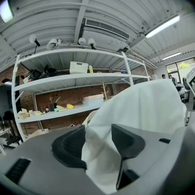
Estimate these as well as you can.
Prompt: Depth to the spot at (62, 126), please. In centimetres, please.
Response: 109.7 cm

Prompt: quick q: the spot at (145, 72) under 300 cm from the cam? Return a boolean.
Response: true

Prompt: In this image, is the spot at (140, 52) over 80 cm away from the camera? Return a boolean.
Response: true

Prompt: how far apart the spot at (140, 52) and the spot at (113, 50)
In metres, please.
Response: 1.688 m

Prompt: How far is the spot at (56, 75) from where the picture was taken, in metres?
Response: 0.582 m

